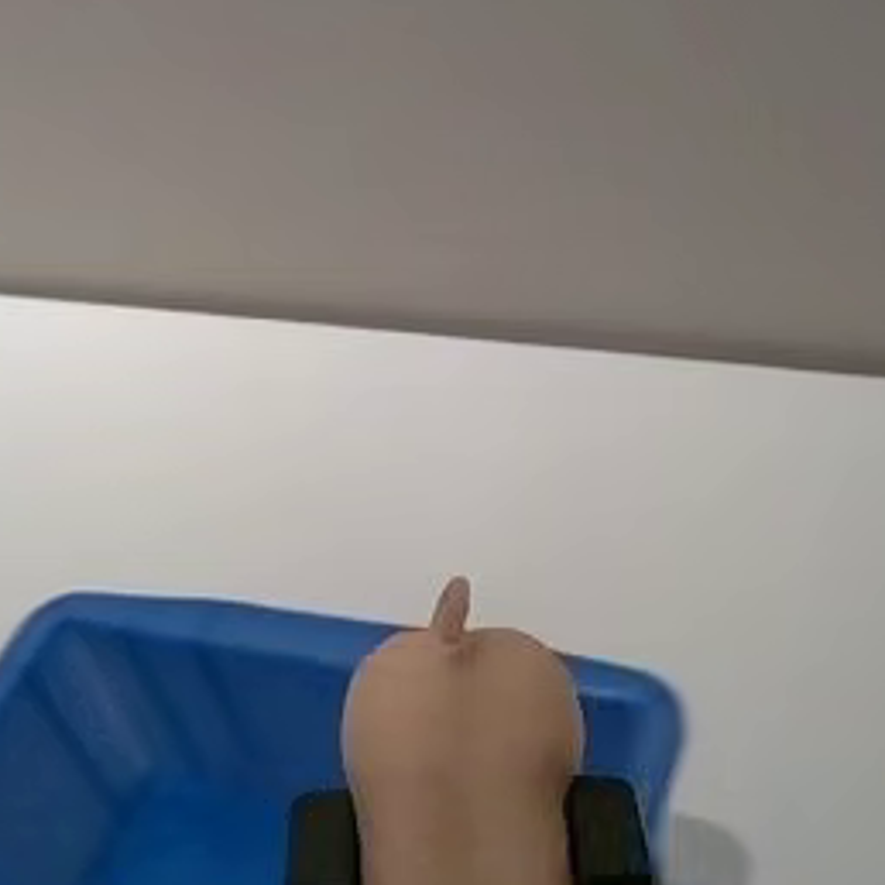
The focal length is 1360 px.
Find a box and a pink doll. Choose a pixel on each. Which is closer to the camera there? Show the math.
Box: at (159, 694), depth ≈ 36.7 cm
Pink doll: at (461, 835), depth ≈ 15.4 cm
Comparison: 15.4 < 36.7
Closer: pink doll
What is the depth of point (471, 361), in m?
0.521
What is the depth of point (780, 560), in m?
0.417
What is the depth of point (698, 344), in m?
0.504
